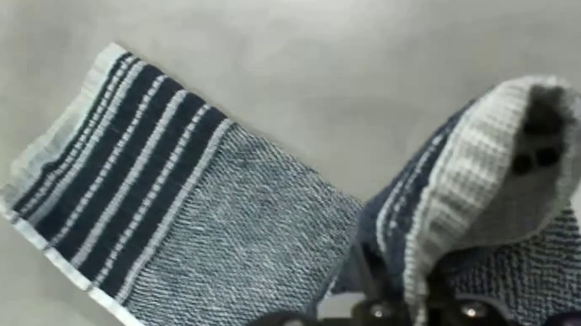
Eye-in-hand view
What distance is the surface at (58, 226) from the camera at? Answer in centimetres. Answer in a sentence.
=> The surface at (58, 226) has a depth from the camera of 43.0 centimetres.
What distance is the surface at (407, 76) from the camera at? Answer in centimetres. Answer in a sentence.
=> The surface at (407, 76) has a depth from the camera of 41.2 centimetres.
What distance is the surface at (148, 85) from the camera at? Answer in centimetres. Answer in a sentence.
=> The surface at (148, 85) has a depth from the camera of 44.2 centimetres.
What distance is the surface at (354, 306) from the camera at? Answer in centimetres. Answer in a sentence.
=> The surface at (354, 306) has a depth from the camera of 13.0 centimetres.
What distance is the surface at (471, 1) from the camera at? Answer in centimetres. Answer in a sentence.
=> The surface at (471, 1) has a depth from the camera of 41.6 centimetres.
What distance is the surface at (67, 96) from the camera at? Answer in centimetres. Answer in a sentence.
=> The surface at (67, 96) has a depth from the camera of 46.5 centimetres.
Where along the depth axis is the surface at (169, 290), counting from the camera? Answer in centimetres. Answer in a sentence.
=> The surface at (169, 290) is at a depth of 40.3 centimetres.
